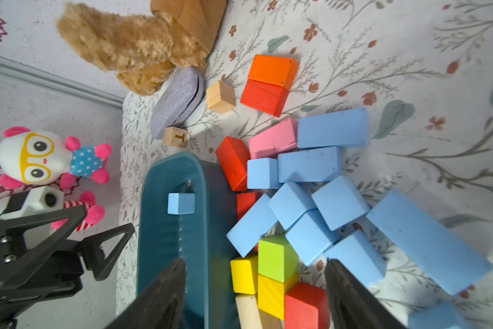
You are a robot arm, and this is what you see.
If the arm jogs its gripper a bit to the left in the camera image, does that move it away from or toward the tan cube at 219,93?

toward

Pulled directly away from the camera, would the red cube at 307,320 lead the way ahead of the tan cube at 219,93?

no

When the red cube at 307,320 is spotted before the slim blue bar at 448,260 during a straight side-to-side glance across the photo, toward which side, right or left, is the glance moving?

right

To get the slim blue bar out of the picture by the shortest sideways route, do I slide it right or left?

right

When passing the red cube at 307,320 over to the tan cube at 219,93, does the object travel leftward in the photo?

yes

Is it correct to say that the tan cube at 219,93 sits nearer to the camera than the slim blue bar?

no

